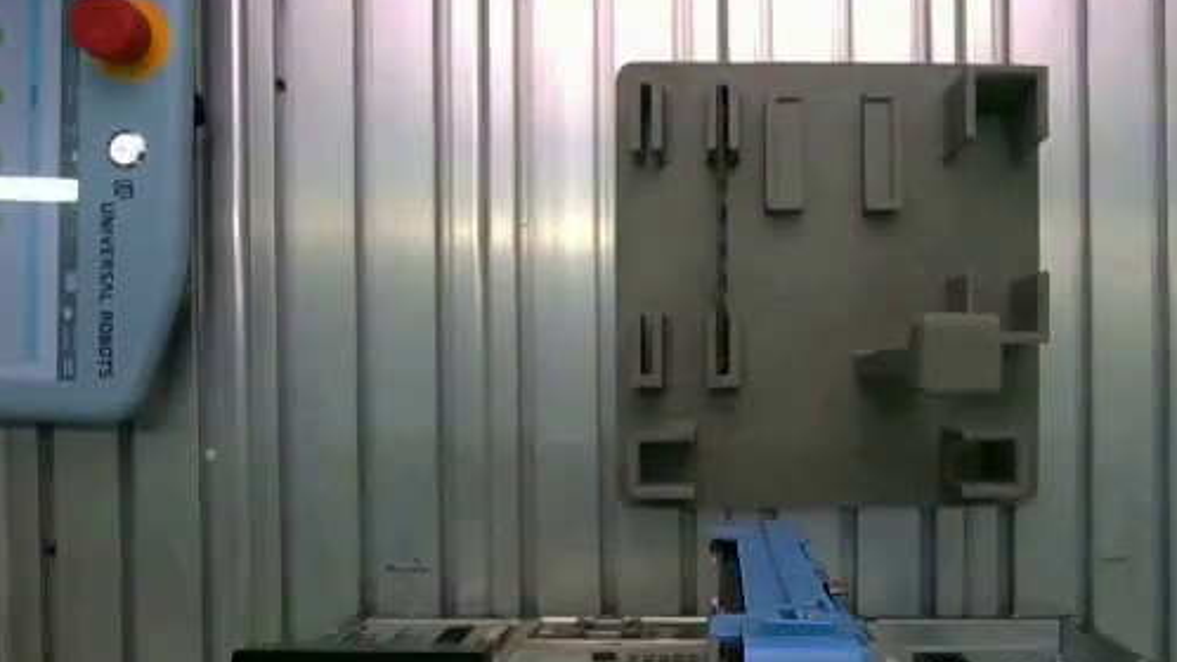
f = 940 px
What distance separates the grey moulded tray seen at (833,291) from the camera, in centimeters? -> Around 45.9 cm.
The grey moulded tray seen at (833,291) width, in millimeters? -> Best guess: 202 mm.
